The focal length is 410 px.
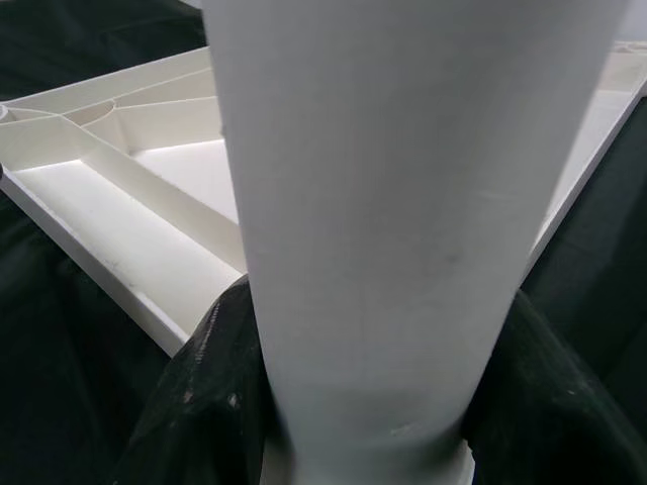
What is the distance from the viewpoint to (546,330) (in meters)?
0.061

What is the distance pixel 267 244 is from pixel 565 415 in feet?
0.148

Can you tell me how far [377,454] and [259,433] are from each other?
1.8cm

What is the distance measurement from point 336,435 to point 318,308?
22 mm

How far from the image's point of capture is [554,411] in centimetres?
5.4

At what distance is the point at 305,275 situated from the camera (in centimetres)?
5.1

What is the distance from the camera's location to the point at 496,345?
0.060m

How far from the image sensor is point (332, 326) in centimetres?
5.2

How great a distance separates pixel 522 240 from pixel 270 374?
0.133ft

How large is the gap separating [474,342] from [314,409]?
0.025 meters

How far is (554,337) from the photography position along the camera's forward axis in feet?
0.199

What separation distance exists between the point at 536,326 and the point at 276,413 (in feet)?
0.139

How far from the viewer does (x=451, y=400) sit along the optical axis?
59mm

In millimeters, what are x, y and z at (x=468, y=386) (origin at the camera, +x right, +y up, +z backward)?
(21, -22, -60)

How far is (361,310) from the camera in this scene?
0.167ft

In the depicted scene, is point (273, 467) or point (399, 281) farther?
point (273, 467)

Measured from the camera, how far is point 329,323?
5.2 centimetres

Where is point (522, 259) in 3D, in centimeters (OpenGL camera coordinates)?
(2.6, -0.3, -5.4)

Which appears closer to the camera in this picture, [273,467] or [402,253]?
[402,253]

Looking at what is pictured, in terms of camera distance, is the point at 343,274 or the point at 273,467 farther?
the point at 273,467

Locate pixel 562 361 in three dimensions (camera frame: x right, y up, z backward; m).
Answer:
(0.034, -0.018, -0.058)
